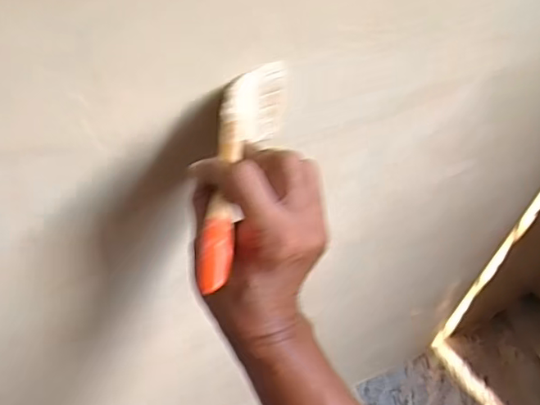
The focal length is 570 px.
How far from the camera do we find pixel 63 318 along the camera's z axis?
0.511 meters

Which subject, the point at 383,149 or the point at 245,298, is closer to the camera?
the point at 245,298

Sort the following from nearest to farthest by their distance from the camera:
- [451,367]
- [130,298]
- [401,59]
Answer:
1. [401,59]
2. [130,298]
3. [451,367]

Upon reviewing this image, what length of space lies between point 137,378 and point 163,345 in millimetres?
49

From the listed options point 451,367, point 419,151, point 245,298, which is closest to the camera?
point 245,298

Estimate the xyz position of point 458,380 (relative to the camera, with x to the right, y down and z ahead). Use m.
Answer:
(0.340, 0.321, 1.024)

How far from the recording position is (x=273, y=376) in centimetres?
36.1

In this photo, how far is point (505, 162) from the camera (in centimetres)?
73.2

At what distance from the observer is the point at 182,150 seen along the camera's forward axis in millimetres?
437

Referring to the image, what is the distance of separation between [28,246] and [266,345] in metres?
0.206

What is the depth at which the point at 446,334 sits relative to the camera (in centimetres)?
106.9

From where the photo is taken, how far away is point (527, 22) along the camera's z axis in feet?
1.803

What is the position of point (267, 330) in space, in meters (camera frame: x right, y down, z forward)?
(-0.002, 0.082, 0.365)

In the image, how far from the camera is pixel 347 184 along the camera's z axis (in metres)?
0.579

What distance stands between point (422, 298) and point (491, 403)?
0.241 meters

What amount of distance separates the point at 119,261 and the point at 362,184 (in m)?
0.256

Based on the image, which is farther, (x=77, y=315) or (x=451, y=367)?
(x=451, y=367)

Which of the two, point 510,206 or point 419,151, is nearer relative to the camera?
point 419,151

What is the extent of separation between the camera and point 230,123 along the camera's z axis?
1.274 feet

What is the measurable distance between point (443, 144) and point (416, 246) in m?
0.193

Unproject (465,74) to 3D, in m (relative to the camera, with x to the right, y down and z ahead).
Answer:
(0.191, -0.125, 0.552)

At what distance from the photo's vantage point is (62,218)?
432 millimetres

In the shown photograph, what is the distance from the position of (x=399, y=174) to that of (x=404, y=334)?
44.9 cm
